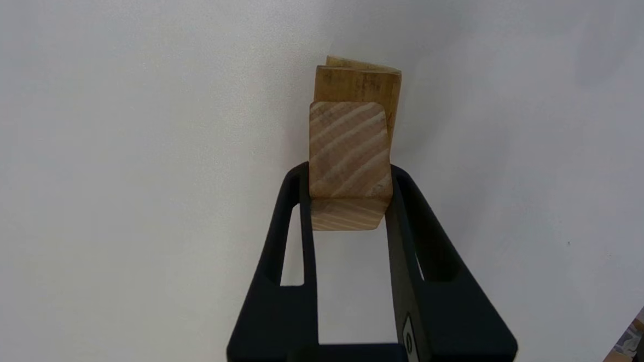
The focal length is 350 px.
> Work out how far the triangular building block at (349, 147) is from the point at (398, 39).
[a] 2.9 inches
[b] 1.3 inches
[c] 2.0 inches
[a] 2.9 inches
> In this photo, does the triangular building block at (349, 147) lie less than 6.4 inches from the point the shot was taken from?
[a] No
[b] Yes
[b] Yes
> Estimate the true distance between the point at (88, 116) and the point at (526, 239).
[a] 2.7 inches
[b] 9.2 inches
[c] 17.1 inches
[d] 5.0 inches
[b] 9.2 inches
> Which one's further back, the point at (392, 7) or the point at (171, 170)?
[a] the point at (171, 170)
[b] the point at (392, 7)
[a] the point at (171, 170)
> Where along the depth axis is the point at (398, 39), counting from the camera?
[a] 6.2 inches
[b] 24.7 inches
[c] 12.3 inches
[a] 6.2 inches
